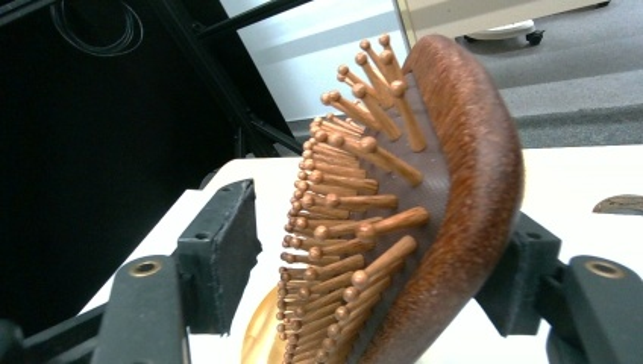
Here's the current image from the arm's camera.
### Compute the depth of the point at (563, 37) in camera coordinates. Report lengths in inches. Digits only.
57.2

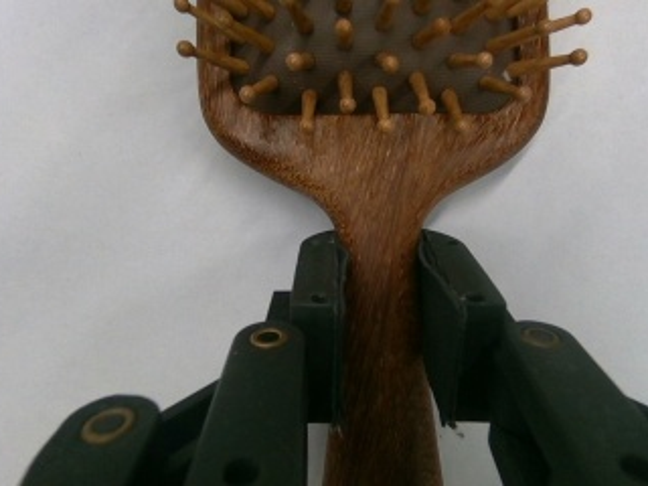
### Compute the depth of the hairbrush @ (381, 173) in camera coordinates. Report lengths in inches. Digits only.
3.5

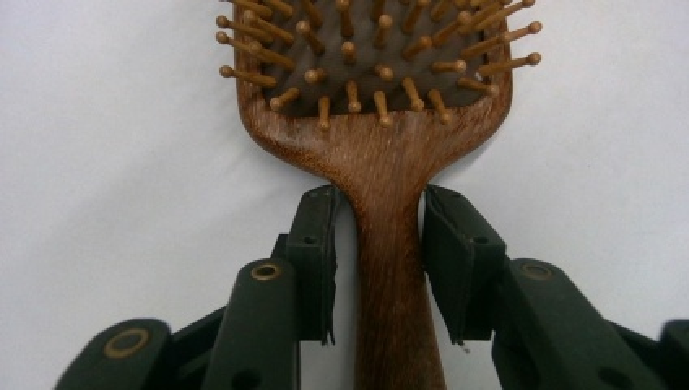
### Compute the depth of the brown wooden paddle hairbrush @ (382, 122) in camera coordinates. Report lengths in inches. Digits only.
3.5

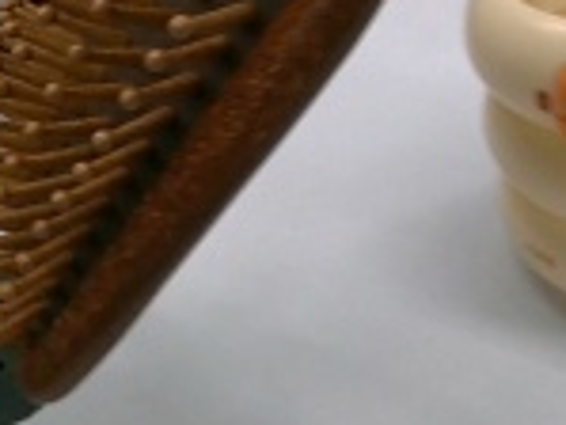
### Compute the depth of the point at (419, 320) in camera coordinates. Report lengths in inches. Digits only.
11.1

